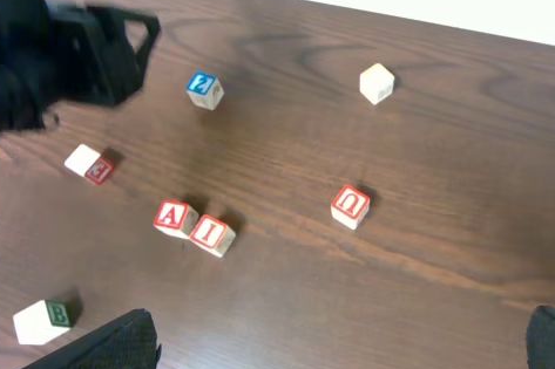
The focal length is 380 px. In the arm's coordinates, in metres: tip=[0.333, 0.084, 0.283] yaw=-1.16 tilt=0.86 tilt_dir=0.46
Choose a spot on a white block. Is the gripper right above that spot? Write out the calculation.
White block: at (377, 77)
Going straight down, the gripper lands at: (353, 363)
Gap right in the image: about 0.034 m
Gap up in the image: about 0.311 m
Image right, in the arm's axes = (cos(yaw), sin(yaw)) = (cos(-1.16), sin(-1.16)) = (0.399, -0.917)
Image up, in the arm's axes = (-sin(yaw), cos(yaw)) = (0.917, 0.399)
Move = gap right * image right + gap up * image up = 0.034 * (0.399, -0.917) + 0.311 * (0.917, 0.399) = (0.299, 0.093) m
Target = tip + move = (0.333, 0.084) + (0.299, 0.093) = (0.632, 0.177) m
Length of the move = sqrt(0.299^2 + 0.093^2) = 0.313 m
Lined up (within 0.02 m)? 0.313 >= 0.02, so no
